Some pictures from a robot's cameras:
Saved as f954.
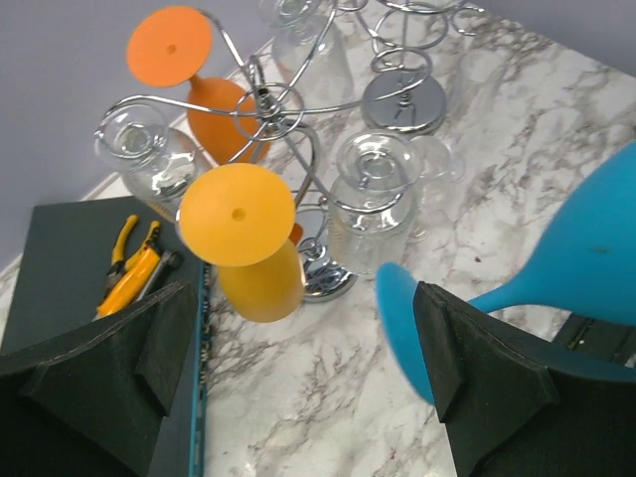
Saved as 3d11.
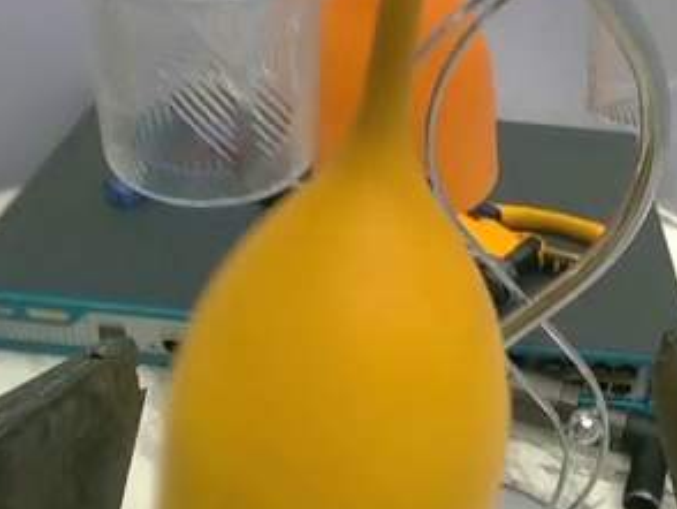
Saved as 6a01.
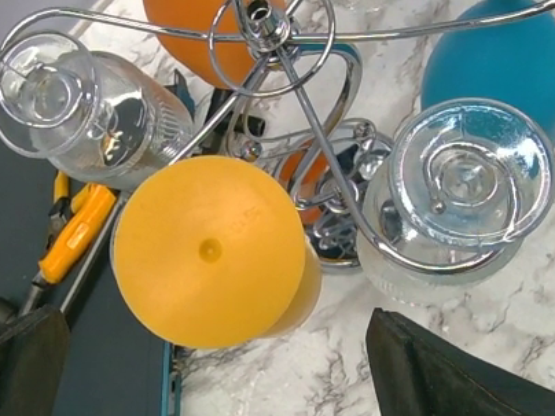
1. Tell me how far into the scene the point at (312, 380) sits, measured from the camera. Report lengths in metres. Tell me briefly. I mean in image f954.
The point at (312, 380) is at a depth of 0.532 m.
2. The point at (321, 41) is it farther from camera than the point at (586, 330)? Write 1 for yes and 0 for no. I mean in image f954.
0
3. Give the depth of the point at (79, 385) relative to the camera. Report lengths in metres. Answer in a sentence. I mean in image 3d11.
The distance from the camera to the point at (79, 385) is 0.131 m.
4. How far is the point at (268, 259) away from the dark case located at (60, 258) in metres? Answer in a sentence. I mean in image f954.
The straight-line distance between the point at (268, 259) and the dark case located at (60, 258) is 0.451 m.
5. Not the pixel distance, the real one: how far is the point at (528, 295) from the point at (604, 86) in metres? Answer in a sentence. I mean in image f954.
The point at (528, 295) and the point at (604, 86) are 0.705 m apart.
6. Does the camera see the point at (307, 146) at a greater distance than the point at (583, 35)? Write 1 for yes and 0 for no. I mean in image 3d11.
0
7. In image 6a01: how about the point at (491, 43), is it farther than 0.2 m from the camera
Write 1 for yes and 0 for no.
1
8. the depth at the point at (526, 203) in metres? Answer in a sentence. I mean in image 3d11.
The point at (526, 203) appears at a camera distance of 0.629 m.
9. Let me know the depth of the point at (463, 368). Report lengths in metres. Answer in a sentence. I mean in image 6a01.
The camera sees the point at (463, 368) at a depth of 0.098 m.
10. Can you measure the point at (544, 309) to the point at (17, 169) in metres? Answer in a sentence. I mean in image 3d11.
The vector from the point at (544, 309) to the point at (17, 169) has a length of 0.573 m.
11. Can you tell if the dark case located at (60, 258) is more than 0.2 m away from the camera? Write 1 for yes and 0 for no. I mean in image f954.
1
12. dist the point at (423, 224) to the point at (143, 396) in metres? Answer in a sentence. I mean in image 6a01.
Measured point to point, the point at (423, 224) and the point at (143, 396) are 0.398 m apart.
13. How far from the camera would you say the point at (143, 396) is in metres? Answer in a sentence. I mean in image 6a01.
As far as I can tell, the point at (143, 396) is 0.502 m from the camera.
